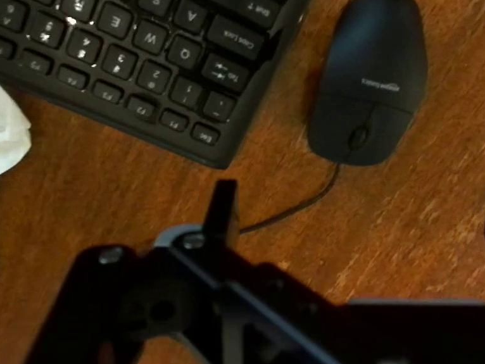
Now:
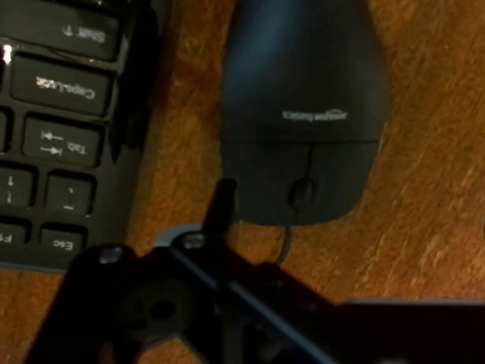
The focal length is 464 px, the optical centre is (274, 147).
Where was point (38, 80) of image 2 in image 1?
[225, 31]
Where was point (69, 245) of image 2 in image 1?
[208, 139]
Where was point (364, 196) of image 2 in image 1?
[391, 158]
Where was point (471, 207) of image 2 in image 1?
[462, 183]
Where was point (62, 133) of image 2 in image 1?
[228, 66]
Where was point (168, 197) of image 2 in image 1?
[265, 128]
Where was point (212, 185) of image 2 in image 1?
[295, 127]
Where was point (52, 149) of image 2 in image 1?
[219, 74]
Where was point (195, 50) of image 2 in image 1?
[310, 34]
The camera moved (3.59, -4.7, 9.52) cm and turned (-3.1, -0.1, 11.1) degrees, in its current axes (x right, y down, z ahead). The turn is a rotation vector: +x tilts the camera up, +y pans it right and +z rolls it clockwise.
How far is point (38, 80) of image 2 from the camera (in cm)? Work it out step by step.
Match in image 1: (225, 31)
Lens distortion: small
With the camera's turn undone = (225, 31) rotated by (3.1, 0.1, -11.1) degrees = (201, 16)
Parallax in x = 201 − 38 = 163 px
Pixels from centre = 201 − 274 = -73 px
Depth = (focal length × move right − pixels from centre × move ahead) / parallax = (464 × 3.59 − (-73) × 9.52) / 163 = (1665.76 − (-694.96)) / 163 = 2360.72 / 163 = 14.5 cm
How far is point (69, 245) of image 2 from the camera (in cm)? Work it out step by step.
Match in image 1: (208, 139)
Lens distortion: small
With the camera's turn undone = (208, 139) rotated by (3.1, 0.1, -11.1) degrees = (206, 127)
Parallax in x = 206 − 69 = 137 px
Pixels from centre = 206 − 274 = -68 px
Depth = (focal length × move right − pixels from centre × move ahead) / parallax = (464 × 3.59 − (-68) × 9.52) / 137 = (1665.76 − (-647.36)) / 137 = 2313.12 / 137 = 16.9 cm
